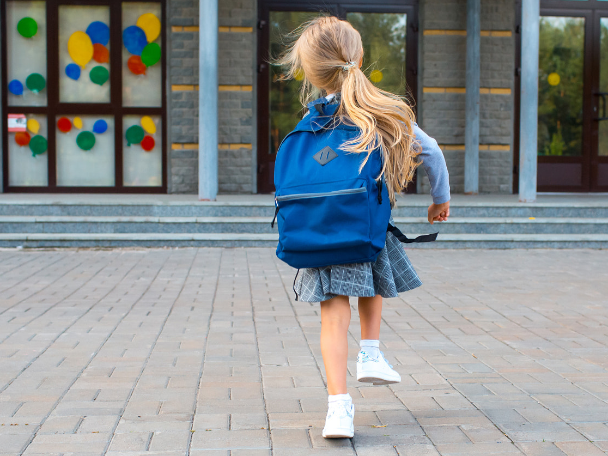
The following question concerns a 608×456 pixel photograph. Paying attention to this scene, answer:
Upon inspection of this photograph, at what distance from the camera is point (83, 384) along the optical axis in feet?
14.8

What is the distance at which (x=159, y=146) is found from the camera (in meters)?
14.0

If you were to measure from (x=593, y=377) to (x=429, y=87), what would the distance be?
9.72 meters

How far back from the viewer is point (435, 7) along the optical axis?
13844 millimetres

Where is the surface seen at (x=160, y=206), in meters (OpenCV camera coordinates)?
(-1.61, -0.24, 11.34)

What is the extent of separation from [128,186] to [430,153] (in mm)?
10751

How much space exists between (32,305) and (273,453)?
12.8 ft

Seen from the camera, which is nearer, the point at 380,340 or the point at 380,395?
the point at 380,395

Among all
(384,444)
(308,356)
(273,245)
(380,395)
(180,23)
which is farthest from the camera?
(180,23)

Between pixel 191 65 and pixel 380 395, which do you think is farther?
pixel 191 65

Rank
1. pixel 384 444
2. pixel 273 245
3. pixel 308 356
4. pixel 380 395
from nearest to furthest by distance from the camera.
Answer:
1. pixel 384 444
2. pixel 380 395
3. pixel 308 356
4. pixel 273 245

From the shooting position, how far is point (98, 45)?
45.6ft

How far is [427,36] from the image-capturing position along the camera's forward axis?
13897 millimetres

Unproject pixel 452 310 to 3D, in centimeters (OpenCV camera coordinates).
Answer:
(102, 57, 674)

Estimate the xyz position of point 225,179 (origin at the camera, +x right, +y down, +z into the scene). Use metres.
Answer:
(-1.08, -0.67, 13.90)

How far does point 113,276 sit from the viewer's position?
27.9ft

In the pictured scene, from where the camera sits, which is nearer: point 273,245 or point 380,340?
point 380,340

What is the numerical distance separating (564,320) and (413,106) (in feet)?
27.1

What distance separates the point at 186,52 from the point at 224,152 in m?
1.44

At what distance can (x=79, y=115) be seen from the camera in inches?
549

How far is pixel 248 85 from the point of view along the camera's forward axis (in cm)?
1381

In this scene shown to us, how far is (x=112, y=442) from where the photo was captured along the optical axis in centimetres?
356

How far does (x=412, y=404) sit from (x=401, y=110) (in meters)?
1.30
